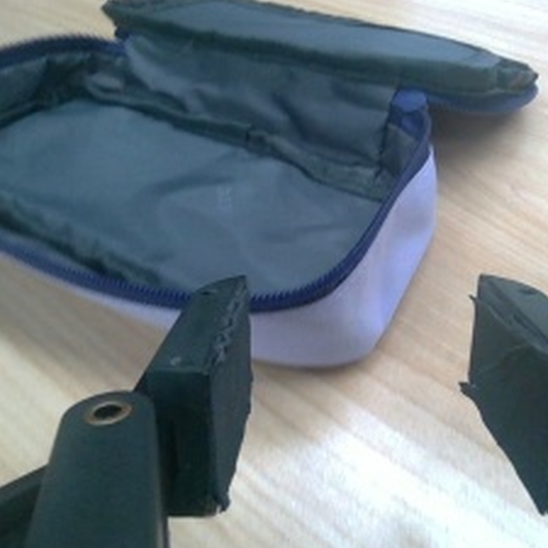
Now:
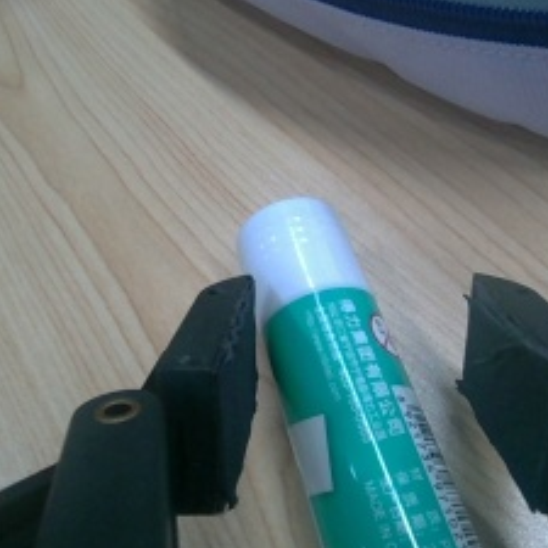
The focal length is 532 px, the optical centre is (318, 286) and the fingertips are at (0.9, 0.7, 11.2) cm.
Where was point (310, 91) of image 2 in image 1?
[69, 322]
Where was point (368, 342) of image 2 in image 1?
out of view
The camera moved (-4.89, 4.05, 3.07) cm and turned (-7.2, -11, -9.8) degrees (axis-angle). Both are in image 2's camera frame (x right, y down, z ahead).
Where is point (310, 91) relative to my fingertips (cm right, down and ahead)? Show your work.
Same point in image 1: (69, 322)
Lens distortion: small
With the camera's turn undone = (69, 322) rotated by (7.2, 11, 9.8) degrees = (187, 223)
Parallax in y = 223 − 91 = 132 px
Pixels from centre = 223 − 286 = -63 px
Depth = (focal length × move down − pixels from centre × move ahead) / parallax = (532 × 4.05 − (-63) × 3.07) / 132 = (2154.6 − (-193.41)) / 132 = 2348.01 / 132 = 17.8 cm
Right of the camera = (x − centre x) × depth / focal length = (310 − 318) × 17.8 / 532 = -0.3 cm
Down from the camera = (y − centre y) × depth / focal length = (91 − 286) × 17.8 / 532 = -6.5 cm
Offset = (right, down, depth) − fingertips = (-0.3, -6.5, 17.8) − (0.9, 0.7, 11.2) = (-1.2, -7.2, 6.6) cm
Between the fingers? no
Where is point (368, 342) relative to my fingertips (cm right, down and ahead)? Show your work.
Same point in image 1: out of view, so can't triangulate
Depth ≈ 8.6 cm
Right of the camera = (x − centre x) × depth / focal length = (368 − 318) × 8.6 / 532 = 0.8 cm
Down from the camera = (y − centre y) × depth / focal length = (342 − 286) × 8.6 / 532 = 0.9 cm
Offset = (right, down, depth) − fingertips = (0.8, 0.9, 8.6) − (0.9, 0.7, 11.2) = (-0.1, 0.2, -2.6) cm
Between the fingers? maybe
